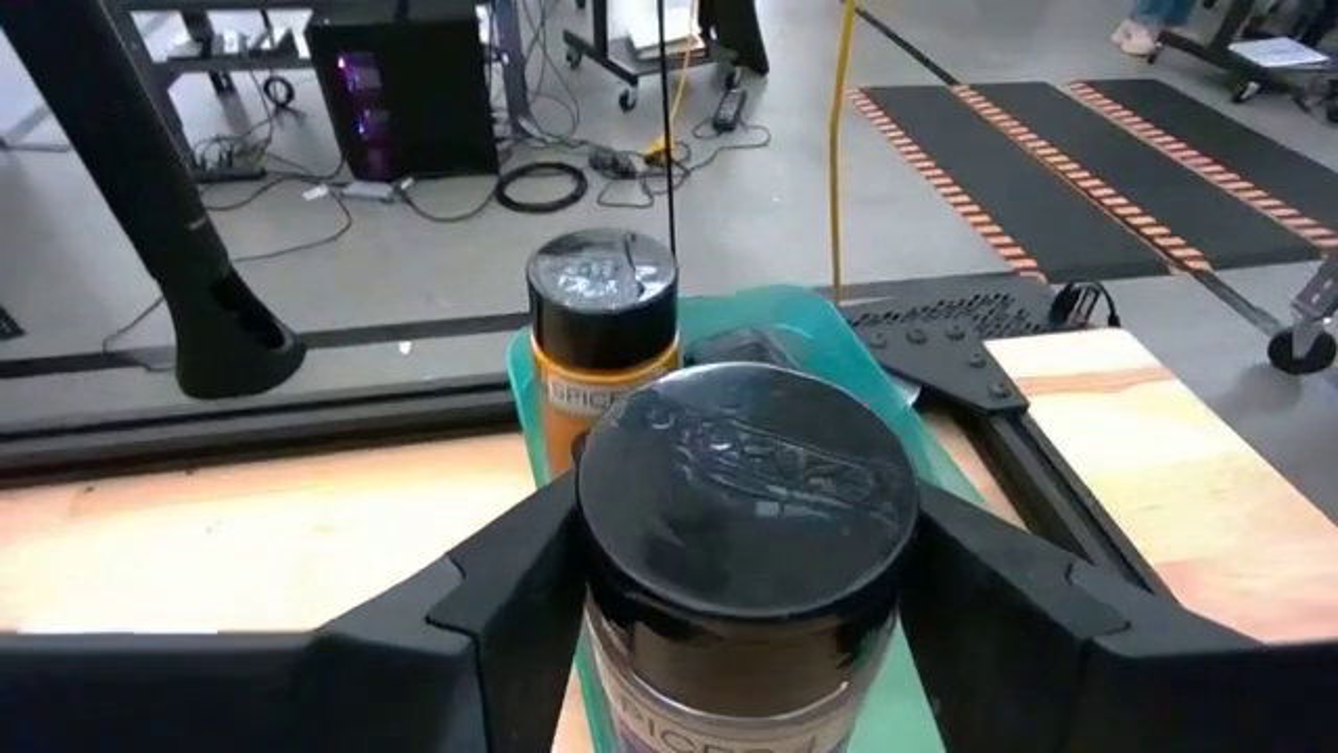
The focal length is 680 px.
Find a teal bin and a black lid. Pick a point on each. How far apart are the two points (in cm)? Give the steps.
Teal bin: pixel (805, 323), depth: about 26.3 cm
Black lid: pixel (601, 272), depth: about 19.3 cm
Gap in the image plane: about 7.3 cm
Depth gap = 26.3 - 19.3 = 7.0 cm
Total distance = sqrt(gap in the image plane^2 + depth gap^2) = sqrt(7.3^2 + 7.0^2) = 10.1 cm
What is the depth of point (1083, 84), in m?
3.01
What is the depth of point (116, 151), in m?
1.13
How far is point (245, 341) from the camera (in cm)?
143.2
